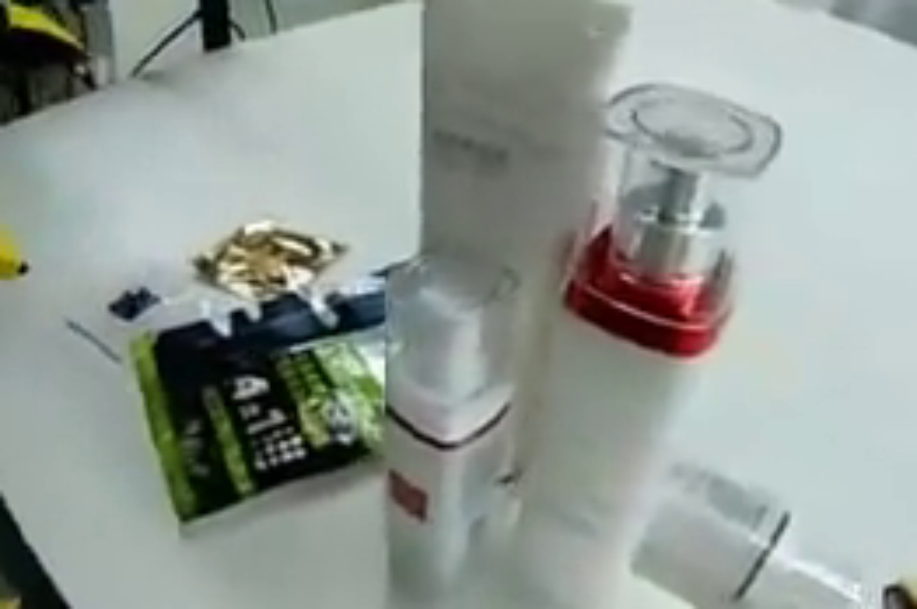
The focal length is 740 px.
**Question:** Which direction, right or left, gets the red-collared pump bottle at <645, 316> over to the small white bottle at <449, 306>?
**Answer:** left

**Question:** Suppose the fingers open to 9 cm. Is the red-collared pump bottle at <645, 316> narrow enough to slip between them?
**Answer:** yep

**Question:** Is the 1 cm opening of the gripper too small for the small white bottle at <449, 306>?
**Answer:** yep

